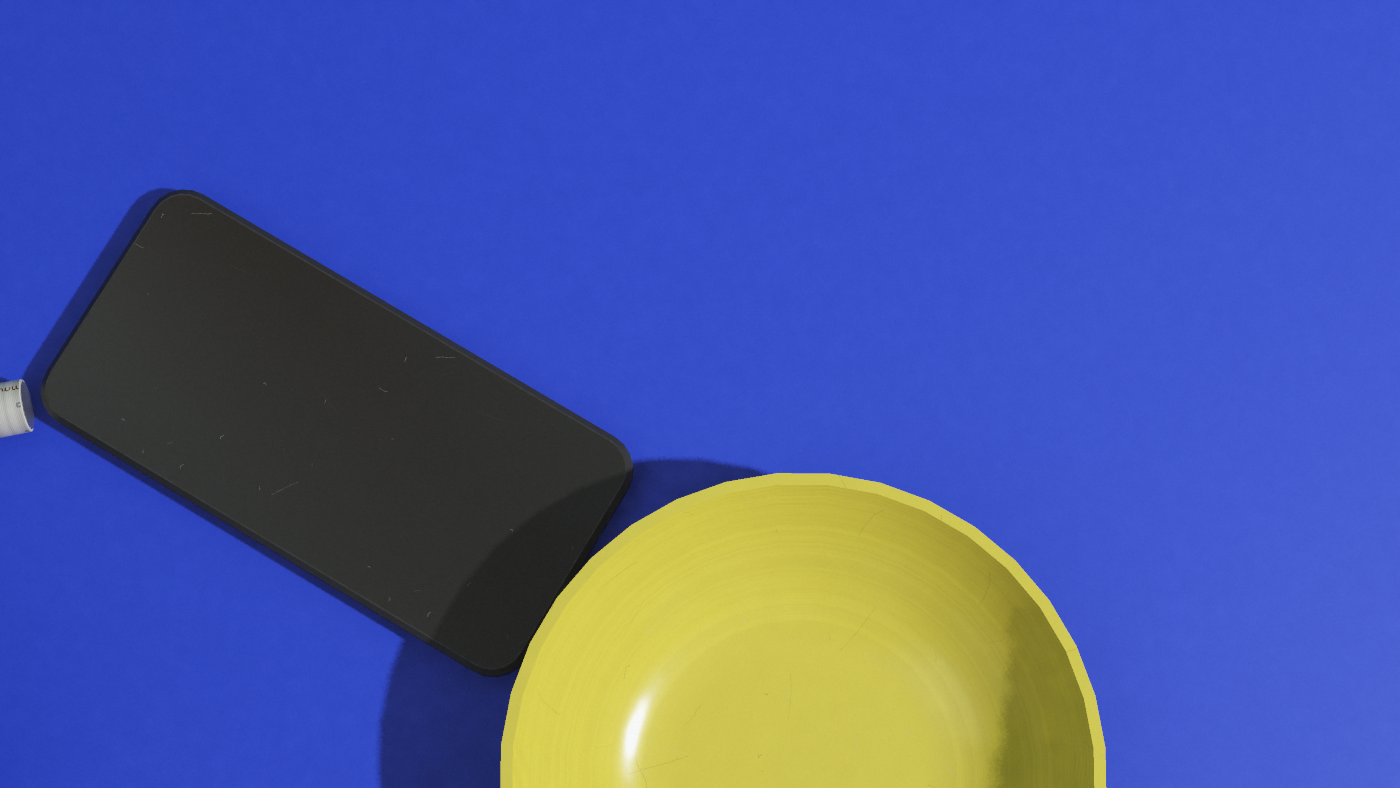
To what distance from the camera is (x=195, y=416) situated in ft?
2.519

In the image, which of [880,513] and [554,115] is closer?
[880,513]

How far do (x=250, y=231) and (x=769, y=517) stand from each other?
160 mm

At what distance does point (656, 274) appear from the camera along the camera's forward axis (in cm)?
78.3

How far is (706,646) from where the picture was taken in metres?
0.761

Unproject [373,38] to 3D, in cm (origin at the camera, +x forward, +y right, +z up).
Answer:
(79.4, -8.9, 9.7)

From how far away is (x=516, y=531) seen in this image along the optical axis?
2.502 feet

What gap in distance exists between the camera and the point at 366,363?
77.0 cm

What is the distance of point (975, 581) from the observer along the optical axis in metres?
0.743

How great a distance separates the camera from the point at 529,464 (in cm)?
76.6

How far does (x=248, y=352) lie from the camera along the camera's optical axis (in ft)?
2.529

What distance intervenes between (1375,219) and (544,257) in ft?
0.739

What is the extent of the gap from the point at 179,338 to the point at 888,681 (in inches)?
8.22

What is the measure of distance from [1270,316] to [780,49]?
151mm

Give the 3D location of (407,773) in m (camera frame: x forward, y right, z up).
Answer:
(0.760, -0.077, -0.099)
